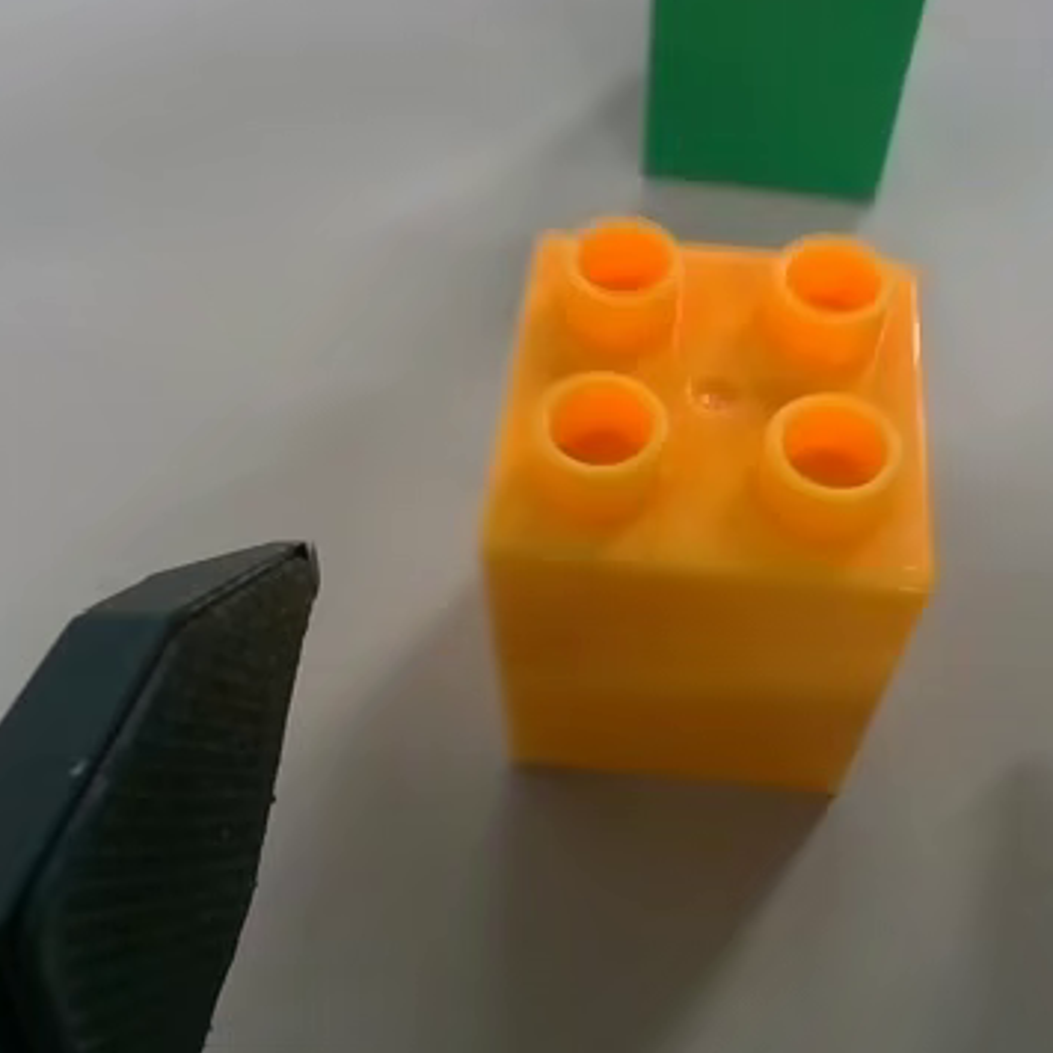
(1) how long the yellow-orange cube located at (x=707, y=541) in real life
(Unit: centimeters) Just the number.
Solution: 4.9
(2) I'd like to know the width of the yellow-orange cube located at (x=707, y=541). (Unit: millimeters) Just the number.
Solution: 34
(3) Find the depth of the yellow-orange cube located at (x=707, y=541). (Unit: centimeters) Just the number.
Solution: 8.8
